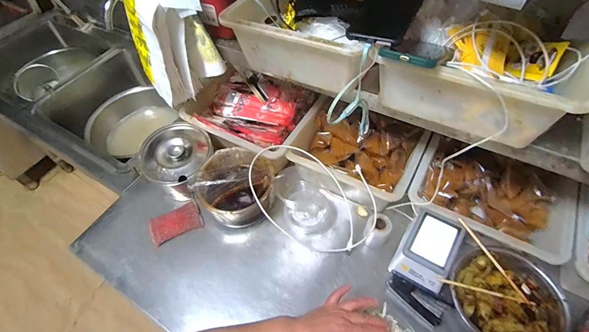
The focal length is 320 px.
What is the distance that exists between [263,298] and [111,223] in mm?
423

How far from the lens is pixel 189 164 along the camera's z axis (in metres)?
0.758

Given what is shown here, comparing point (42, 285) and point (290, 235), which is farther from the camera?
point (42, 285)

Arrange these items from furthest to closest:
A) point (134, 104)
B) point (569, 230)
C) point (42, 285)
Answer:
point (42, 285)
point (134, 104)
point (569, 230)

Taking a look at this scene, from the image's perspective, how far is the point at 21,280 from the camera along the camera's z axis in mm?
1620

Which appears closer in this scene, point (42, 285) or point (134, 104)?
point (134, 104)

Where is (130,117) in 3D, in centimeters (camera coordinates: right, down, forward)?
(-67.7, -20.0, 128.1)

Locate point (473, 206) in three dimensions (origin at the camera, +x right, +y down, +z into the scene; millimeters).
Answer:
(420, 96, 760)

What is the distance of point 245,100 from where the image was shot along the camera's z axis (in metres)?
0.833

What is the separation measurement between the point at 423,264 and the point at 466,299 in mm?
104

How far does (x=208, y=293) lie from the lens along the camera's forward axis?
0.680 meters

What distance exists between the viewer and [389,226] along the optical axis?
0.674 meters

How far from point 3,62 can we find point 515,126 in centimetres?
194.4

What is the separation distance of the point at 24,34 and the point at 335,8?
5.164 feet

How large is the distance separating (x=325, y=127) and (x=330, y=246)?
0.945ft

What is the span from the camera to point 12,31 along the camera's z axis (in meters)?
1.407

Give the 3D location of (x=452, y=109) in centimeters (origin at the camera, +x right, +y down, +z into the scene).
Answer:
(23.8, -8.6, 48.3)

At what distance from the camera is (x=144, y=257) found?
72.7 centimetres

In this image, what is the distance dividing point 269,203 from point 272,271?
14.7 cm

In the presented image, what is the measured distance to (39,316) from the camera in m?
1.500

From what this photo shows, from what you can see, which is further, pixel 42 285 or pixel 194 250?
pixel 42 285

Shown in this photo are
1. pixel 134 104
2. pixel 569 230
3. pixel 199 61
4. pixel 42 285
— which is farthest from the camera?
pixel 42 285

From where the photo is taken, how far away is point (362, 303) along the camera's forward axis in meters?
0.547
